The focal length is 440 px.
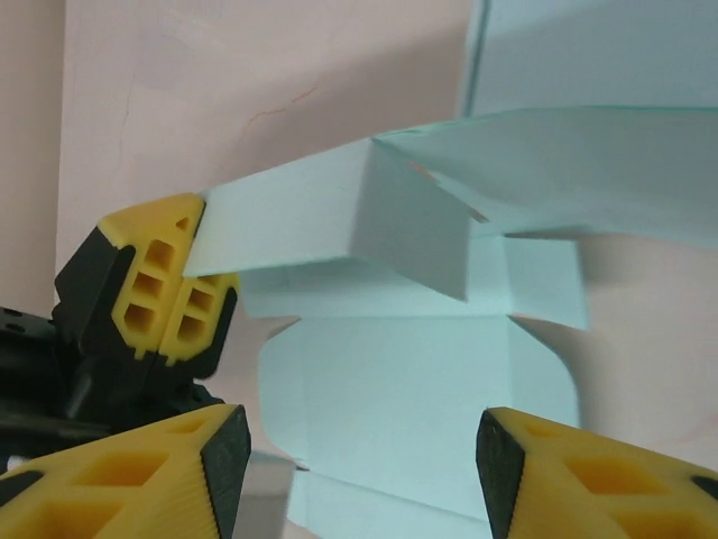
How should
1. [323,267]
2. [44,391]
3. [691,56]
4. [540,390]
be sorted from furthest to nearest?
1. [323,267]
2. [540,390]
3. [44,391]
4. [691,56]

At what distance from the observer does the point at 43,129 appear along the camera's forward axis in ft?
2.012

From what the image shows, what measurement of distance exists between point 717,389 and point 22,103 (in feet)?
2.553

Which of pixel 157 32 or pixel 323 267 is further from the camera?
pixel 157 32

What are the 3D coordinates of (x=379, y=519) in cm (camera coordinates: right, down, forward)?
(1.3, 14.7, 25.7)

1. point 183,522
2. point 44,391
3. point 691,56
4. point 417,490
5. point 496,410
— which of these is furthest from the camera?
point 417,490

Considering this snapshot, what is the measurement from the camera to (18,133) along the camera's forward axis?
0.592 m

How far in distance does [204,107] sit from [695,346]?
36.8cm

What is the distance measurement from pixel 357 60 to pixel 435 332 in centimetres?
17.1

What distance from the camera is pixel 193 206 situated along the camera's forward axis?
173 millimetres

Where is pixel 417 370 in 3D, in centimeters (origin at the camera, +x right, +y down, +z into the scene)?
(3.3, 5.5, 24.2)

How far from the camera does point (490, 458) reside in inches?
3.39

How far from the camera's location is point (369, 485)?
0.860 ft

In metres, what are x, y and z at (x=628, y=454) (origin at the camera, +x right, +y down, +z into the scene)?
(0.043, 0.029, 0.069)

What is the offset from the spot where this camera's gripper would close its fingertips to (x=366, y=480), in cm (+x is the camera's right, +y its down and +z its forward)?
(0.4, 9.3, 16.9)

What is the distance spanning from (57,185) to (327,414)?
57.9 centimetres

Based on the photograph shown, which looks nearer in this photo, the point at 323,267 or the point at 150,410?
the point at 150,410

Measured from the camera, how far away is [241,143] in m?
0.339

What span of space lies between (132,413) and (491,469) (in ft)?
0.421

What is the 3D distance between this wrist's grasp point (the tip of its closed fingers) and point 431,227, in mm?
70

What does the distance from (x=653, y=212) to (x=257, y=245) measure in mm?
154

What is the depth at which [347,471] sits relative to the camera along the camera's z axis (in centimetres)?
27.3

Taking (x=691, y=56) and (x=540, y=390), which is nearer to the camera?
(x=691, y=56)

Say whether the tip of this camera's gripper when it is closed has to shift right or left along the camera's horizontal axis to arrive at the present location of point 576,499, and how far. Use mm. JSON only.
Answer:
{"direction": "right", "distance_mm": 28}

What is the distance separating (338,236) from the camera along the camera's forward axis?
0.403 ft

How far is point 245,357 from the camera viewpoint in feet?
1.098

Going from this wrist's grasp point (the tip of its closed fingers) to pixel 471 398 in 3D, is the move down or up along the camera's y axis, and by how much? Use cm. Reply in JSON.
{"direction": "down", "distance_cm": 3.1}
